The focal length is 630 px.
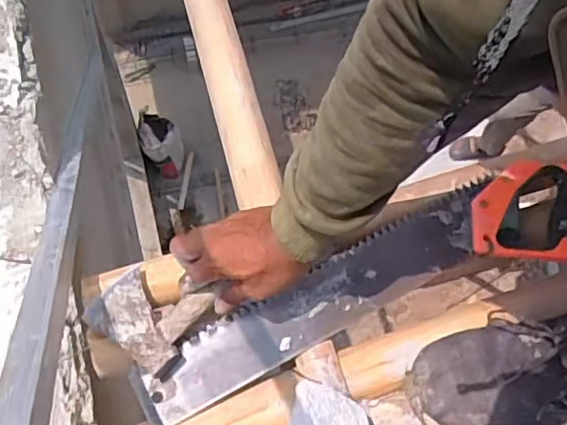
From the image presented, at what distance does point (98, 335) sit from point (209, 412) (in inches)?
5.58

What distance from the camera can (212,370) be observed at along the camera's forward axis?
26.23 inches

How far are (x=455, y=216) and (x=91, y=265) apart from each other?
5.516 ft

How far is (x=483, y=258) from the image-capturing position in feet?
2.39

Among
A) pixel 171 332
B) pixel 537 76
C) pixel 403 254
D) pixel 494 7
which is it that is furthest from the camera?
pixel 403 254

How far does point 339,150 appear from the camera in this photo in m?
0.50

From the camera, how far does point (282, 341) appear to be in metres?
0.68

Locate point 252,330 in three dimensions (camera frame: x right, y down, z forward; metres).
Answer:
(-0.034, 0.125, 0.679)

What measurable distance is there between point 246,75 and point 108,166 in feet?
5.08

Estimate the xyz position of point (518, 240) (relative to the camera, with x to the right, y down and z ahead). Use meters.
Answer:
(0.264, 0.031, 0.727)

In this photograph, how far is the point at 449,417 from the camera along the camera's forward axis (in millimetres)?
655

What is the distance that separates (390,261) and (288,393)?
0.18m

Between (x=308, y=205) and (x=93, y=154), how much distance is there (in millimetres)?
1820

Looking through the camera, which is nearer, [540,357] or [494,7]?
[494,7]

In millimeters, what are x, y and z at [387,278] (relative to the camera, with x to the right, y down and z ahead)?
(113, 72, 705)

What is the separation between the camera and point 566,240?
2.383 feet

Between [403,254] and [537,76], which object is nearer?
[537,76]

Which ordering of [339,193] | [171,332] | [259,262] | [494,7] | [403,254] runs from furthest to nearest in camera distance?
1. [403,254]
2. [171,332]
3. [259,262]
4. [339,193]
5. [494,7]

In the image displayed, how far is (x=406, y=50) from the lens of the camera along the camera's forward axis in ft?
1.38

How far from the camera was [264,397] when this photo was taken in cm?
67.0

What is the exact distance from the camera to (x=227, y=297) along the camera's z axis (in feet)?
2.16

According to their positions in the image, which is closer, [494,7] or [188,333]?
[494,7]

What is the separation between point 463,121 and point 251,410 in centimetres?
37.4
